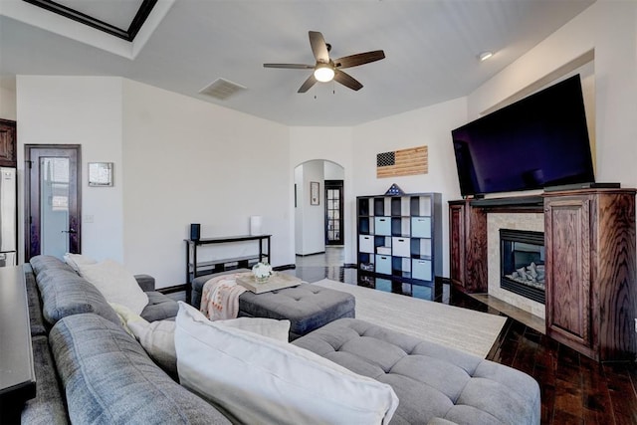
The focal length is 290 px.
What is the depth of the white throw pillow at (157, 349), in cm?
99.1
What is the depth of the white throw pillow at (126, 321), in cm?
135.1
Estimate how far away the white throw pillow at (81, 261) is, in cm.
211.3
